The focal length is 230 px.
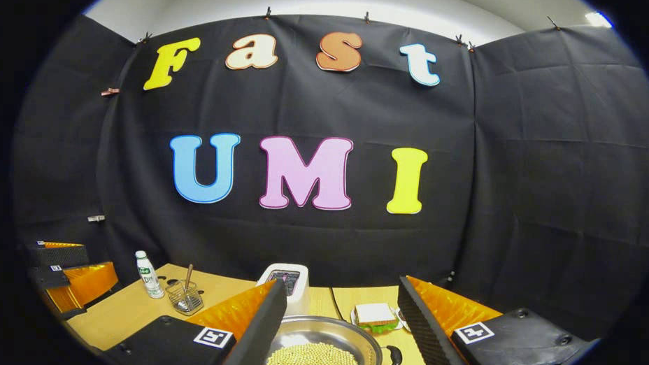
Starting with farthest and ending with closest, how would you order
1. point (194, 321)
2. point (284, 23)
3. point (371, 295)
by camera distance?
point (284, 23) → point (371, 295) → point (194, 321)

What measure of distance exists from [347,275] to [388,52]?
1.192 m

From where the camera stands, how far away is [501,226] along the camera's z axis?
0.732 m

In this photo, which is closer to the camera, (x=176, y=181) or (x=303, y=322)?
(x=303, y=322)

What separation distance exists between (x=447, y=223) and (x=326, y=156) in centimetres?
64.6

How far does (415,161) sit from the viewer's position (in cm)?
89.5

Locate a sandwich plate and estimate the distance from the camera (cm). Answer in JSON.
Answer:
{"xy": [375, 317], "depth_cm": 49.6}

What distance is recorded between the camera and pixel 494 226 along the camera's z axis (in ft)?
2.523

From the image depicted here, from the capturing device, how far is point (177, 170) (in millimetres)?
816

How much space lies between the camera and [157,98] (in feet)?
2.476

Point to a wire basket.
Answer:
[184, 297]

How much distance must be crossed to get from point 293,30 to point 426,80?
705 millimetres

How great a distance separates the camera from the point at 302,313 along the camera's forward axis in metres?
0.478

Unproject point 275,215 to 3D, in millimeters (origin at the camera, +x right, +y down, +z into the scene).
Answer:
(-199, 151, 887)

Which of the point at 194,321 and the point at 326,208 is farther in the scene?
the point at 326,208

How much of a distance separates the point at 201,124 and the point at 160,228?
0.559 m

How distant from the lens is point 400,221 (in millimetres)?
901

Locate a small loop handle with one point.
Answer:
[394,356]

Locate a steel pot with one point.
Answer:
(317, 362)

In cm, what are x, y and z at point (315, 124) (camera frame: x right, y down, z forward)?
(-4.0, -26.5, 88.0)

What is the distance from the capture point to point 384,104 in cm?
88.8
